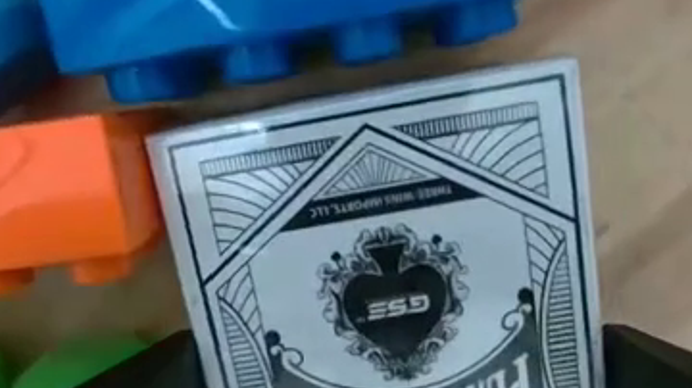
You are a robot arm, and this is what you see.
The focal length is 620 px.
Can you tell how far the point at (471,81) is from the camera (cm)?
9.1 centimeters.
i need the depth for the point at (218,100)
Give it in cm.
11.0 centimeters.
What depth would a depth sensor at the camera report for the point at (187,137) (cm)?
9.2 centimeters.
